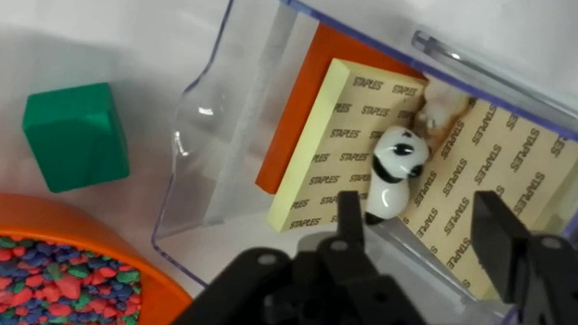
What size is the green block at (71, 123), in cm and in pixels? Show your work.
Actual size: about 4.0 cm
Edge pixels: (64, 88), (85, 186)
Apparent size = sqrt((85 - 64)^2 + (186 - 88)^2) = 100 px
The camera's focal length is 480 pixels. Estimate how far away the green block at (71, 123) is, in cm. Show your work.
Distance = focal length * actual size / apparent size = 480 * 4.0 / 100 = 19.2 cm
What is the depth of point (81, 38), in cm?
18.5
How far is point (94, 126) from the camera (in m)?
0.176
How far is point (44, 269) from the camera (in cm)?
21.4
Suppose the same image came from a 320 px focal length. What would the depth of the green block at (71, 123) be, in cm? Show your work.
Distance = focal length * actual size / apparent size = 320 * 4.0 / 100 = 12.8 cm
